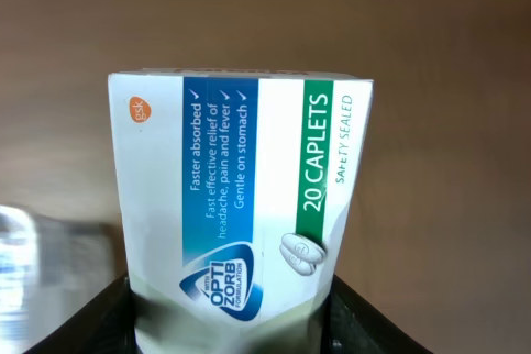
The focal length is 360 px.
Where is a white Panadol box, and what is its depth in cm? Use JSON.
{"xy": [238, 140], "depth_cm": 7.1}
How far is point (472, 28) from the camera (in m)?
0.258
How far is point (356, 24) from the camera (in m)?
0.277
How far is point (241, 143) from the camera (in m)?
0.071
